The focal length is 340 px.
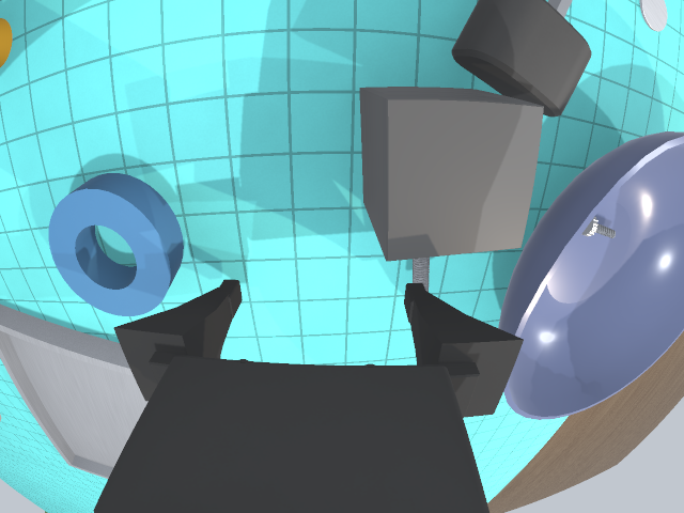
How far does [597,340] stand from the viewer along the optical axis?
187 millimetres

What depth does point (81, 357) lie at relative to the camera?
154 mm

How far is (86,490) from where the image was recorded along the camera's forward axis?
1.058 ft

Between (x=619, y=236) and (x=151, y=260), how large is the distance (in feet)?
0.81

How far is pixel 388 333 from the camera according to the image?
18.3 cm

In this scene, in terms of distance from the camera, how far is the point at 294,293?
0.533ft

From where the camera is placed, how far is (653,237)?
0.16 m

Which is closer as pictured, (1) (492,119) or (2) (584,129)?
(1) (492,119)

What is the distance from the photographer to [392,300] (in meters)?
0.17

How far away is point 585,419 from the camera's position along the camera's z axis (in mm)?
1968

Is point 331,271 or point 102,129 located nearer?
point 102,129

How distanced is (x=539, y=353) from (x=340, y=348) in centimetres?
12.3

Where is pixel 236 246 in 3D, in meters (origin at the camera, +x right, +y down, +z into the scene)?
(-0.046, -0.004, 0.146)

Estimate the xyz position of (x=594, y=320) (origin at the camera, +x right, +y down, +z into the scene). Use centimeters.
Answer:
(17.2, 4.3, 18.8)

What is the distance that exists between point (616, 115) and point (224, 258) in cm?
20.7

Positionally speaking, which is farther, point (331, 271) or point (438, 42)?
point (331, 271)

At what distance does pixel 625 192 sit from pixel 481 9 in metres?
0.13
